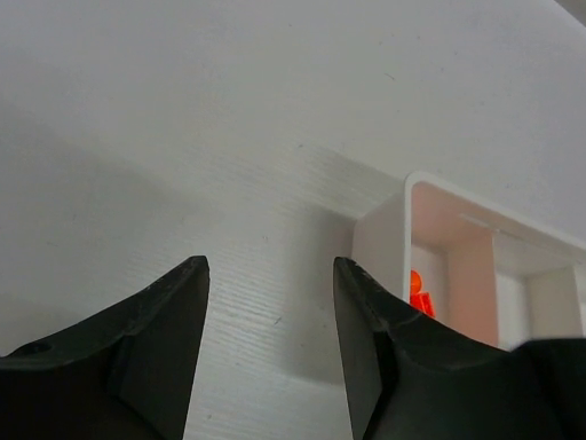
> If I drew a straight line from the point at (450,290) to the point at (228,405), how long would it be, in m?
Roughly 0.167 m.
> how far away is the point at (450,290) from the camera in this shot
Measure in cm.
Approximately 30.1 cm.
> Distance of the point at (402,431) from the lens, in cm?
That's 6.8 cm.
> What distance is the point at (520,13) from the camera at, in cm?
48.5 cm from the camera.
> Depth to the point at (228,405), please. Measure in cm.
It's 21.6 cm away.
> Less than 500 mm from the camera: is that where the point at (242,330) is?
yes
